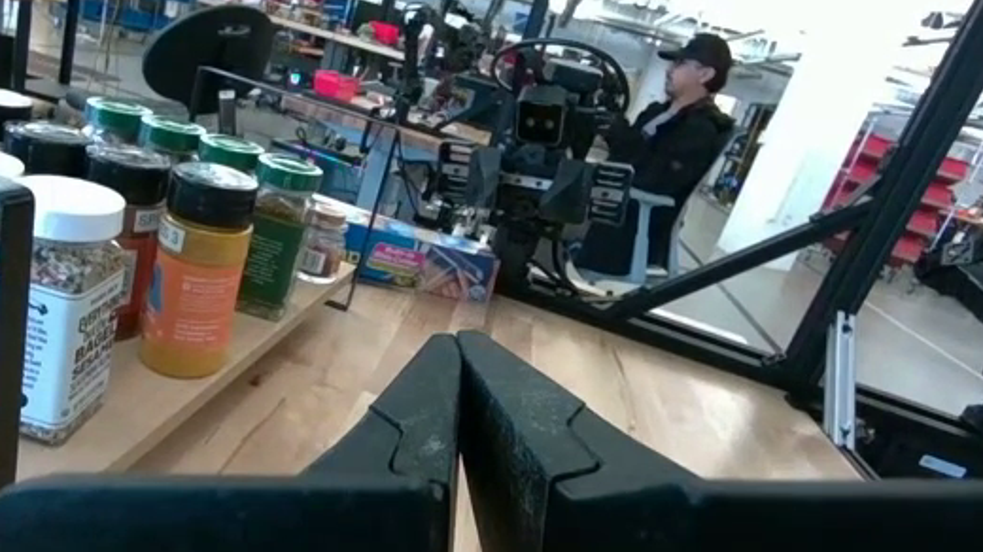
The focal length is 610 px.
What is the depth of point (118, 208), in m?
0.248
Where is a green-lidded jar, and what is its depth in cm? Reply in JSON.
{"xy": [288, 174], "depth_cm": 39.7}
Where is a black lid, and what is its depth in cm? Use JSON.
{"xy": [212, 189], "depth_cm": 29.4}
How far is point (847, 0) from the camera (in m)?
3.476
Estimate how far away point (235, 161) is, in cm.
39.8
